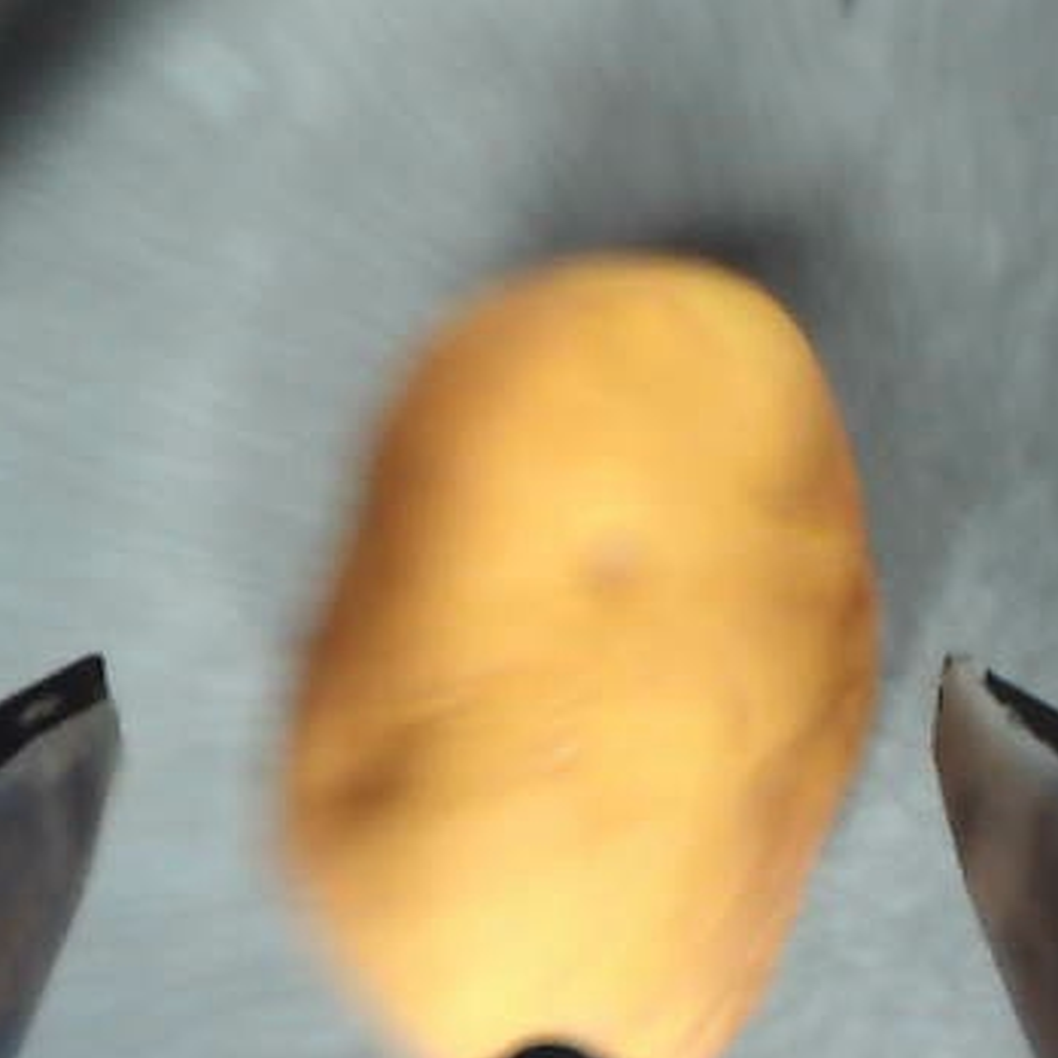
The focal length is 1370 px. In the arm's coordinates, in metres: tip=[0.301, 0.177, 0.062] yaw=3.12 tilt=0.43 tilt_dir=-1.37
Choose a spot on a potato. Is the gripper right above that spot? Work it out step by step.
Potato: at (582, 703)
Where the gripper would land: (532, 685)
Error right in the image ≈ 0.005 m
Error up in the image ≈ -0.002 m
Image right, in the arm's axes = (cos(yaw), sin(yaw)) = (cos(3.12), sin(3.12)) = (-1.000, 0.022)
Image up, in the arm's axes = (-sin(yaw), cos(yaw)) = (-0.022, -1.000)
Move = error right * image right + error up * image up = 0.005 * (-1.000, 0.022) + (-0.002) * (-0.022, -1.000) = (-0.005, 0.002) m
Goal = tip + move = (0.301, 0.177) + (-0.005, 0.002) = (0.296, 0.179) m
Length of the move = sqrt((-0.005)^2 + 0.002^2) = 0.005 m
Lined up (within 0.02 m)? 0.005 < 0.02, so yes
